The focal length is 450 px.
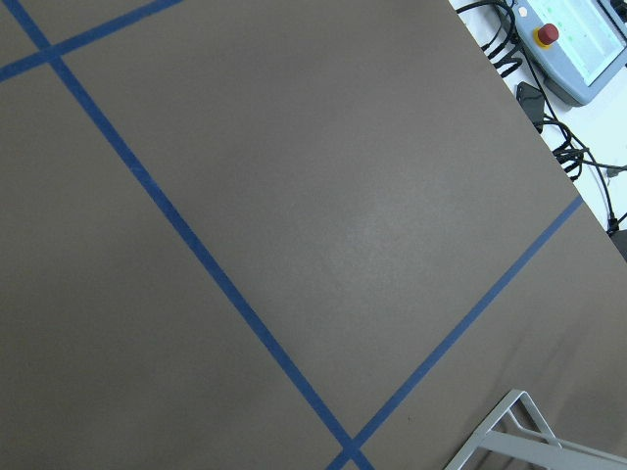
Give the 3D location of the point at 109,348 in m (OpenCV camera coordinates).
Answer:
(-0.145, 0.081, 0.321)

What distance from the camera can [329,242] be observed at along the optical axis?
1.319ft

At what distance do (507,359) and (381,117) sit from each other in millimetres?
272

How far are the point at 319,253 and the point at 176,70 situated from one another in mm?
196

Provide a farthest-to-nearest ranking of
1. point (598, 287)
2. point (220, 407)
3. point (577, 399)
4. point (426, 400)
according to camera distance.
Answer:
1. point (598, 287)
2. point (577, 399)
3. point (426, 400)
4. point (220, 407)

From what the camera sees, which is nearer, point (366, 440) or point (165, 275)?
point (165, 275)

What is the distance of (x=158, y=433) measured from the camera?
322mm

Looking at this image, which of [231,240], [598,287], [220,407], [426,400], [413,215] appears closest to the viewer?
[220,407]

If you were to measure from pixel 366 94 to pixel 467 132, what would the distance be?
0.406ft

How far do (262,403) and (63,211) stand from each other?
0.678 ft

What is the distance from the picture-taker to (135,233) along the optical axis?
342 millimetres

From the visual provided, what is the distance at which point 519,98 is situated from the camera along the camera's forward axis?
0.67 metres

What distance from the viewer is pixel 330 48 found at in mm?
443

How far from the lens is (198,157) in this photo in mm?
372

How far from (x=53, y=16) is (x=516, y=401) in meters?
0.53

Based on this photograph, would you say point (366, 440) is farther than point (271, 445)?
Yes

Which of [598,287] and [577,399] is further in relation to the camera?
[598,287]

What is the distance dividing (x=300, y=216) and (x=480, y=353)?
0.728ft

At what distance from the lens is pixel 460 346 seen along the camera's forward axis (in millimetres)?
433

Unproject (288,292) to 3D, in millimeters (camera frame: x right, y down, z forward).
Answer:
(-22, 49, 378)

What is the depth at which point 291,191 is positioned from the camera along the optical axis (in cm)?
39.8

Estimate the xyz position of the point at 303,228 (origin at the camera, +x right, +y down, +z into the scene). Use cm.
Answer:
(-1.0, -0.4, 39.5)

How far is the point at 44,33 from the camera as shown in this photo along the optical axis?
0.34m
